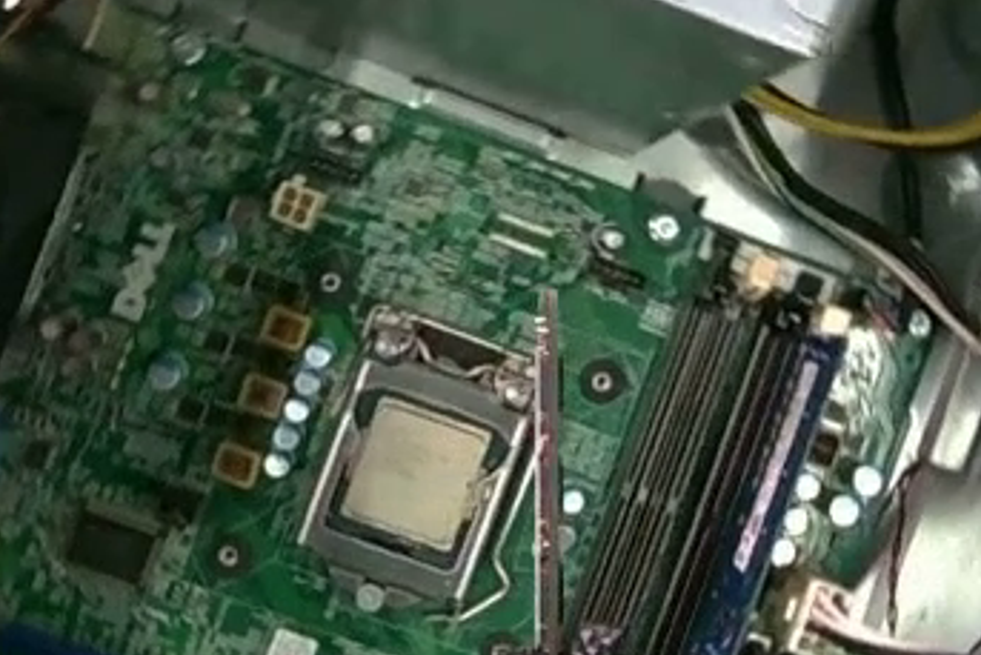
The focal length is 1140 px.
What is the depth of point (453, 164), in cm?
29.7
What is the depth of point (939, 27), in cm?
31.5
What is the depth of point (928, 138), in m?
0.260
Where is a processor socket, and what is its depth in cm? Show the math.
Location: (427, 456)
Opposite edges: (386, 589), (467, 335)
Size in pixels = sqrt((467 - 386)**2 + (589 - 335)**2) = 267 px
True size ~ 6.8 cm
Depth = focal length * true size / size in pixels = 1140 * 6.8 / 267 = 29.0 cm
